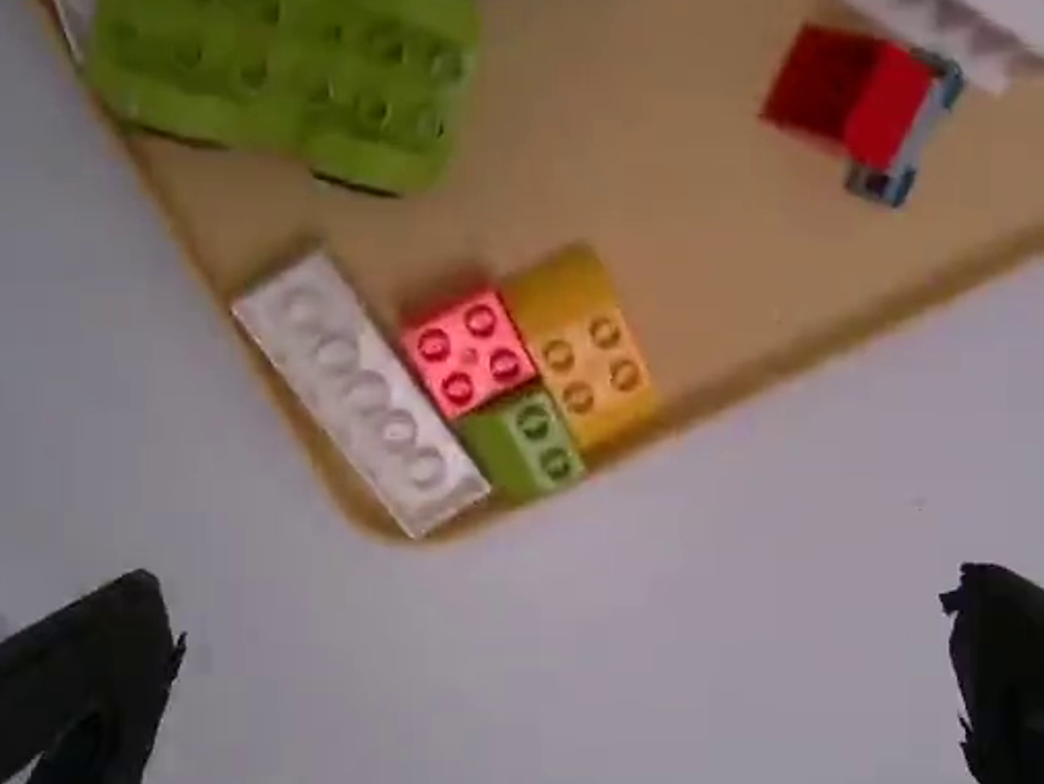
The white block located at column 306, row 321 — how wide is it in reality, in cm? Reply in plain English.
Edge to edge, the white block located at column 306, row 321 spans 3.3 centimeters.
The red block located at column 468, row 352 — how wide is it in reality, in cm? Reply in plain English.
Edge to edge, the red block located at column 468, row 352 spans 3.3 centimeters.
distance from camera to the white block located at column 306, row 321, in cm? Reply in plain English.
The white block located at column 306, row 321 lies at roughly 24.9 centimeters from the camera.
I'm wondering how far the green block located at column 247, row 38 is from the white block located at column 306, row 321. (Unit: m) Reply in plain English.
The straight-line distance between the white block located at column 306, row 321 and the green block located at column 247, row 38 is 0.084 meters.
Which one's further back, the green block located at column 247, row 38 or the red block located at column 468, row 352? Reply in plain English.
Looking at the green block located at column 247, row 38 and the red block located at column 468, row 352, the one further back is the red block.
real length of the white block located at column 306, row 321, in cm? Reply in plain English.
Lengthwise, the white block located at column 306, row 321 comes in at around 9.9 centimeters.
